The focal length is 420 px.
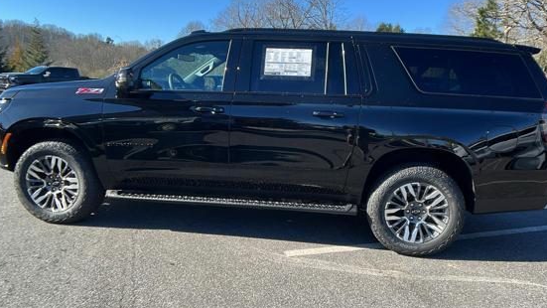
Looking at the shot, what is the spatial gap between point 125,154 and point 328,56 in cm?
221

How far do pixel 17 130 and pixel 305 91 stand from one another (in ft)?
9.79

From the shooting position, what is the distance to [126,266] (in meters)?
3.53

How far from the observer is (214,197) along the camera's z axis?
4.20m

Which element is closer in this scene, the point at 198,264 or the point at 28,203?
the point at 198,264

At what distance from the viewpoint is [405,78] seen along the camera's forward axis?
3835mm

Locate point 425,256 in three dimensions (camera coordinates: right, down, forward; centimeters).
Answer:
(143, 97, 390)

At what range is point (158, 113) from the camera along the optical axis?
13.4 ft

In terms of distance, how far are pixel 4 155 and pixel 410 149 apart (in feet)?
13.6

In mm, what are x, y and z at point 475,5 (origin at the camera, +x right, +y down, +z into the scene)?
(13736, -10118, 27929)

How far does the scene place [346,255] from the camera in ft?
12.7

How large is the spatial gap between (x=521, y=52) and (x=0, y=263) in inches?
195

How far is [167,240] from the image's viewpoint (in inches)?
162

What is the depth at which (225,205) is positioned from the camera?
4.05 m

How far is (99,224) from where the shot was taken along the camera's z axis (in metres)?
4.52

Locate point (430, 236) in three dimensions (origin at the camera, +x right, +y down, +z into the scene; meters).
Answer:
(1.47, 0.78, 3.88)

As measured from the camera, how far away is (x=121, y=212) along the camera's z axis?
4.94 metres

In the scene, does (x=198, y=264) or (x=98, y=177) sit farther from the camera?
(x=98, y=177)

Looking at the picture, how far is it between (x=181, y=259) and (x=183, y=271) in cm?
23

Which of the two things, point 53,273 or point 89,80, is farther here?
point 89,80

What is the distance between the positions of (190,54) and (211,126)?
0.81 meters
